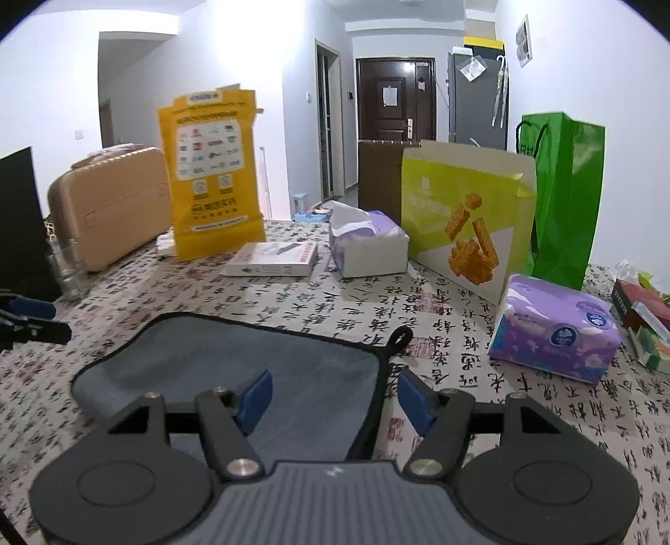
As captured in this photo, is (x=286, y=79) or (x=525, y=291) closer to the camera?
(x=525, y=291)

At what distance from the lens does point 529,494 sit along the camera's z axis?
0.04 meters

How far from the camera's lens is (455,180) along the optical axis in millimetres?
365

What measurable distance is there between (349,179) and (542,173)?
4.34 metres

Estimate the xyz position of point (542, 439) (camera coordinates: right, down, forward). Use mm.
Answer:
(49, 33, 57)

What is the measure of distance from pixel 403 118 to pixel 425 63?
0.98 m

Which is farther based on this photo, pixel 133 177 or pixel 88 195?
pixel 133 177

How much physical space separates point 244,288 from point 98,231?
386mm

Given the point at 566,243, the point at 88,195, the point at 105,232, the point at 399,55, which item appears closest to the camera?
the point at 566,243

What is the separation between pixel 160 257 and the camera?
0.58 metres

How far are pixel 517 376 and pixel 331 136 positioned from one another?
4.02 meters

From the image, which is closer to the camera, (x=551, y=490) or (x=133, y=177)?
(x=551, y=490)

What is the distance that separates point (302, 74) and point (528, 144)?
3.09m

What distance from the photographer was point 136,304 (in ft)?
1.36

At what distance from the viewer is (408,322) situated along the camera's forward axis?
1.170 feet

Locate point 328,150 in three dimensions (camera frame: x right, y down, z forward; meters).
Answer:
(-0.101, -1.888, 3.554)

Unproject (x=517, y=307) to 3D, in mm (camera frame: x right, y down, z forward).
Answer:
(170, 5, 257)

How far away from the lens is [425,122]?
3.88m

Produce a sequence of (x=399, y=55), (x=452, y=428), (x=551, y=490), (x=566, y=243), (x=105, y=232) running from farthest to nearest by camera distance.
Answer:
1. (x=399, y=55)
2. (x=105, y=232)
3. (x=566, y=243)
4. (x=452, y=428)
5. (x=551, y=490)

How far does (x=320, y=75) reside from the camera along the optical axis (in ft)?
9.69

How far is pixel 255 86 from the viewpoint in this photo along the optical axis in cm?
230.0

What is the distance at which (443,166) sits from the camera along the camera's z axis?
1.227 feet

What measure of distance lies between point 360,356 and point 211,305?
231 mm
